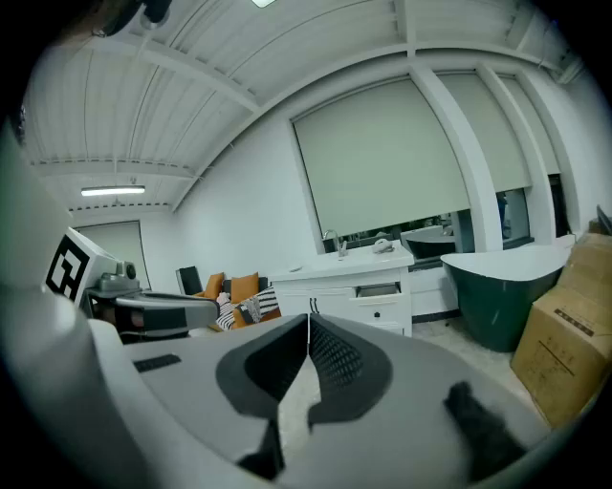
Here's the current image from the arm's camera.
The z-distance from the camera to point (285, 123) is 1.47 m.
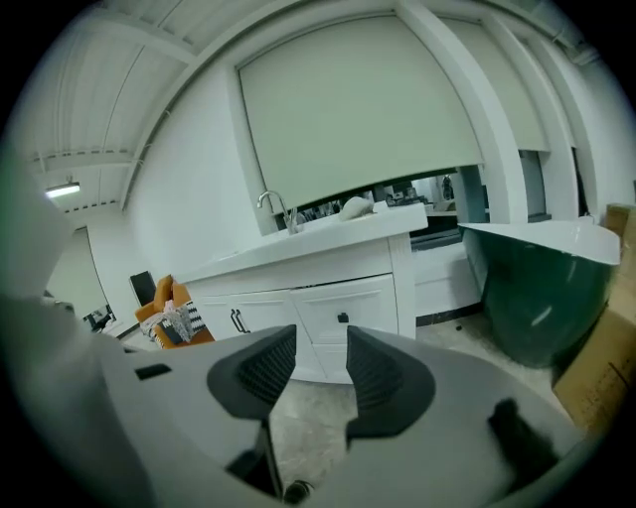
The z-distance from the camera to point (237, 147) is 0.84 m.
